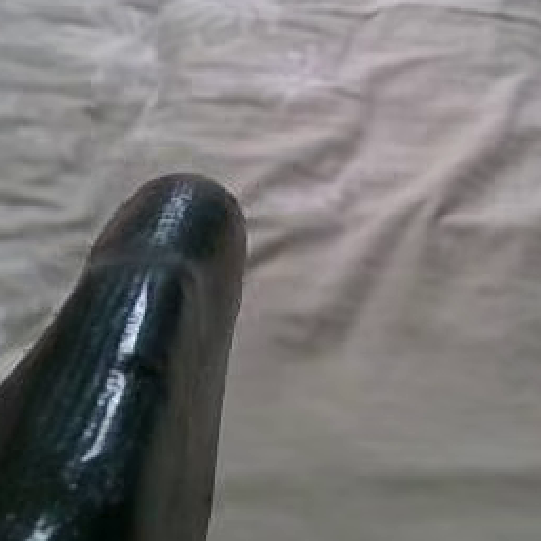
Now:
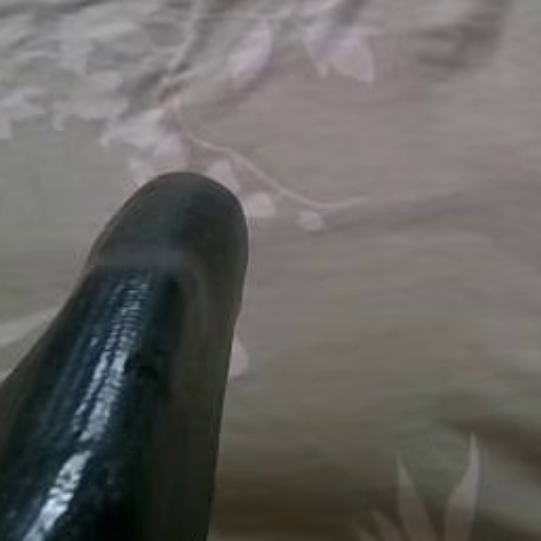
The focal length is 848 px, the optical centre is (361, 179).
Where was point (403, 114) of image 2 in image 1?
[249, 388]
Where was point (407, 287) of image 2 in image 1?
out of view
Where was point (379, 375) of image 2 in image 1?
out of view
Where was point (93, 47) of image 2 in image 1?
out of view
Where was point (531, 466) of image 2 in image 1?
out of view
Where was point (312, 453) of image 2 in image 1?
out of view
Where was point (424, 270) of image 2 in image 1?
out of view
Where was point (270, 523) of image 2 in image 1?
out of view
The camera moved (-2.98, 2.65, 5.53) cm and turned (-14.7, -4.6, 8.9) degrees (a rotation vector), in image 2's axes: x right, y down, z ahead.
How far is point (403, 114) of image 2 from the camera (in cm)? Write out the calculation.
Same point in image 1: (249, 388)
Lens distortion: small
Without the rotation = (249, 388) rotated by (14.7, 4.6, -8.9) degrees = (336, 175)
Parallax in x = 336 - 403 = -67 px
Pixels from centre = 336 - 361 = -25 px
Depth = (focal length * move right - pixels from centre * move ahead) / parallax = (848 * (-2.98) - (-25) * 5.53) / (-67) = (-2527.04 - (-138.25)) / (-67) = -2388.79 / (-67) = 35.7 cm
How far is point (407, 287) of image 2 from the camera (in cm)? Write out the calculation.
Same point in image 1: out of view, so can't triangulate
Depth by eye ≈ 32.1 cm
